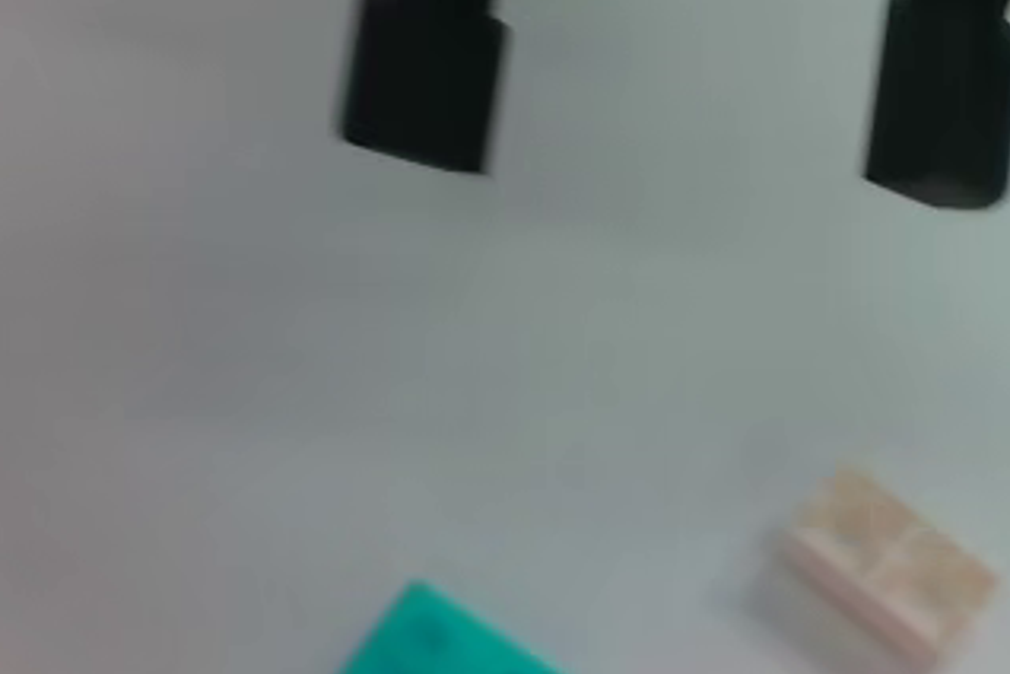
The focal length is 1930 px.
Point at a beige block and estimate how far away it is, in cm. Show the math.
Position in the image: (884, 570)
Endpoints: (806, 505), (968, 634)
Apparent size = √((968 − 806)² + (634 − 505)²) = 207 px
Physical size ≈ 3.0 cm
Depth = focal length × physical size / apparent size = 1930 × 3.0 / 207 = 28.0 cm
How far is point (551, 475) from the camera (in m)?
0.300
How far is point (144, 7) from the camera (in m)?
0.335
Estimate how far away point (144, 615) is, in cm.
28.4
